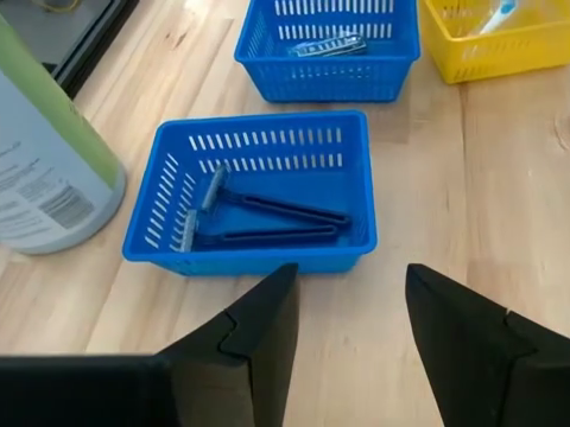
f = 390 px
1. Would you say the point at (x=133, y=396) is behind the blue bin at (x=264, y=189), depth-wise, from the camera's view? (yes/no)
no
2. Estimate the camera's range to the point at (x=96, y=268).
It's roughly 0.304 m from the lens.
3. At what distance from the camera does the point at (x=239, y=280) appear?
Maybe 0.280 m.
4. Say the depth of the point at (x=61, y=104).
0.272 m from the camera.
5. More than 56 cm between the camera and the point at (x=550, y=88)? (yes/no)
no
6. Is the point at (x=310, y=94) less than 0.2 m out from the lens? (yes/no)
no
